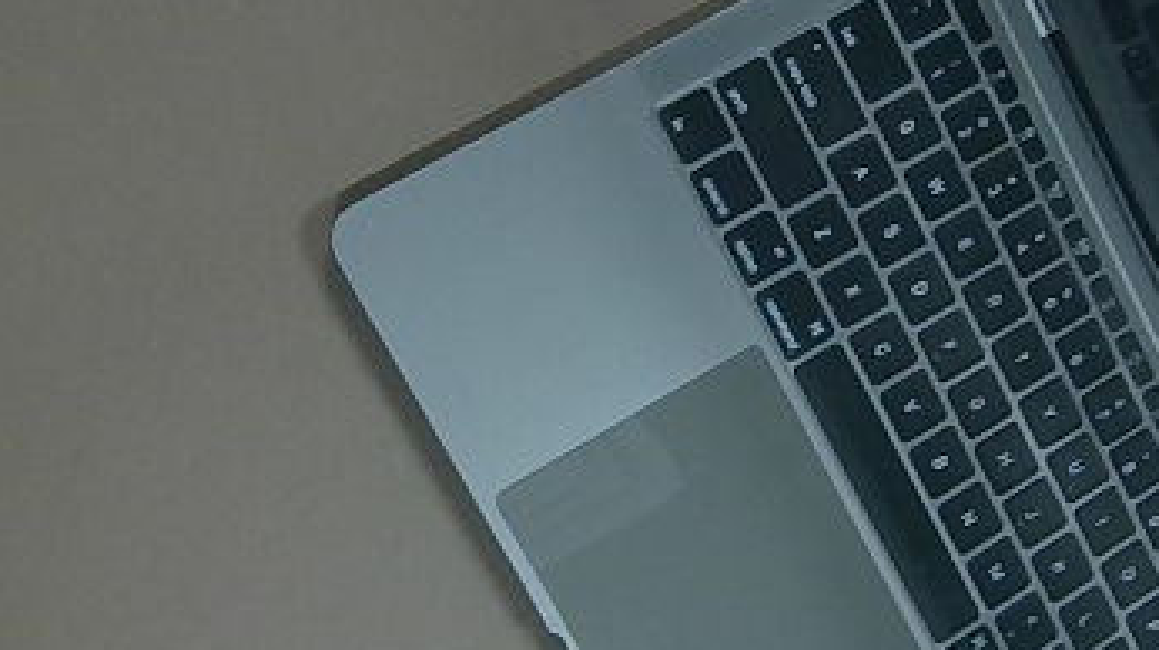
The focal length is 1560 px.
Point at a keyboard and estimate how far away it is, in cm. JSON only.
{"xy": [885, 199], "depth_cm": 44.9}
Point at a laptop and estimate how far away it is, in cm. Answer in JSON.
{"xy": [1076, 366], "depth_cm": 46.8}
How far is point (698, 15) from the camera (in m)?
0.433
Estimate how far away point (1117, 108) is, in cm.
44.8
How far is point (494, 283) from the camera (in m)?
0.418
